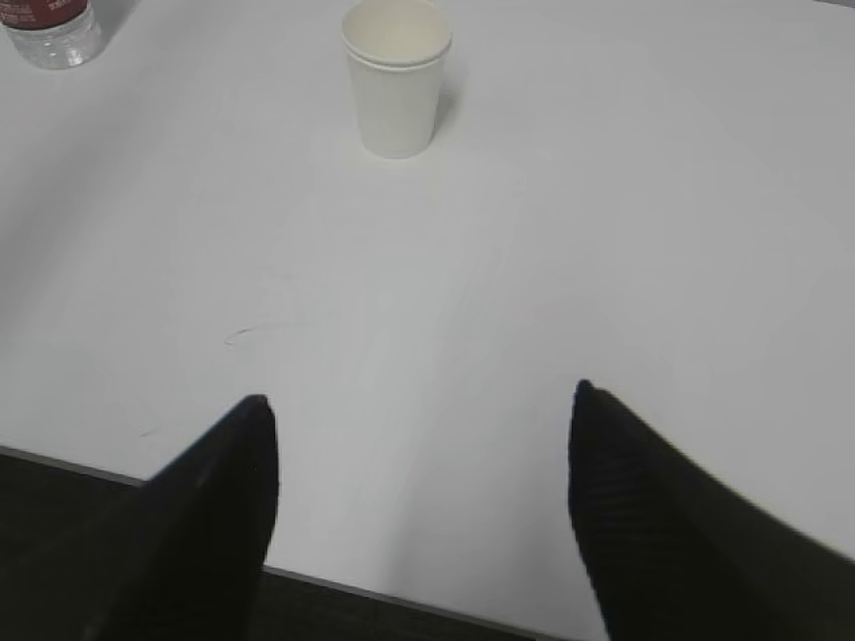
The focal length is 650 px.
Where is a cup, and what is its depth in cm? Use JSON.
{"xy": [396, 39], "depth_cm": 47.3}
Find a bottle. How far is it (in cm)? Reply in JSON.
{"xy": [55, 34], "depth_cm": 49.1}
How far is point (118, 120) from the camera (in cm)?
48.4
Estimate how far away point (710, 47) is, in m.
0.579
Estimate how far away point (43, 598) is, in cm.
6.5
